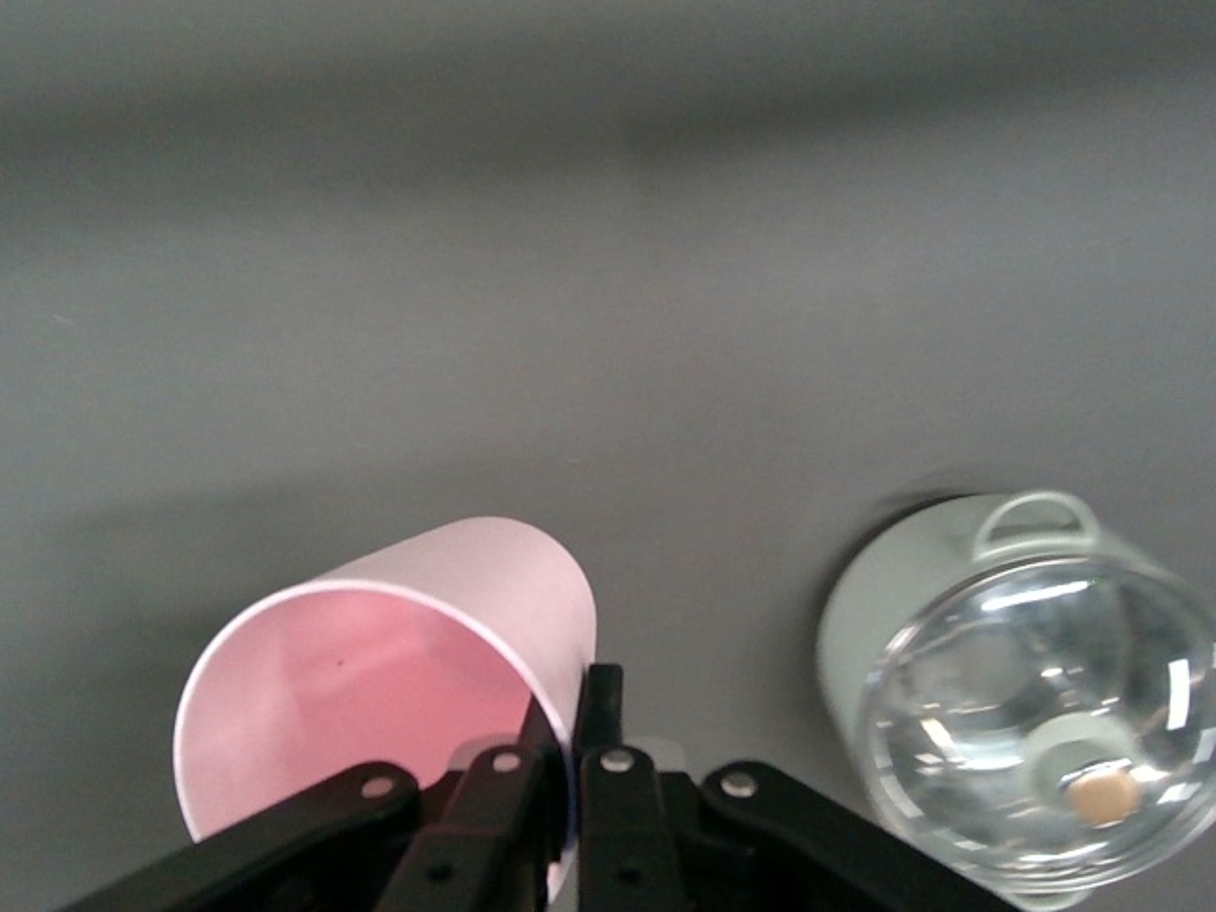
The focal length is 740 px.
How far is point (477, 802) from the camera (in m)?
0.107
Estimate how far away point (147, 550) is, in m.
0.599
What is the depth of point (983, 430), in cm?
54.5
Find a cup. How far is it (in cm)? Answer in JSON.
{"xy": [390, 658], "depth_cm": 20.7}
